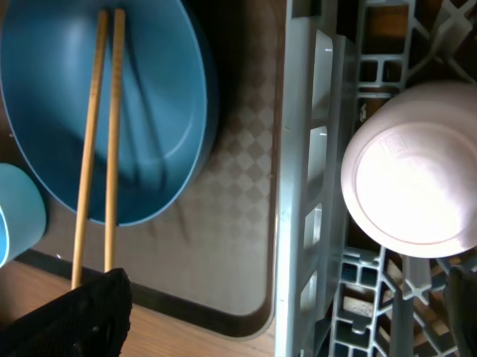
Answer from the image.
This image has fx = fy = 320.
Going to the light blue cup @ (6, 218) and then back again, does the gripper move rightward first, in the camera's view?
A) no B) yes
A)

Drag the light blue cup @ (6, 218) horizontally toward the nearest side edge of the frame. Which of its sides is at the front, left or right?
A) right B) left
B)

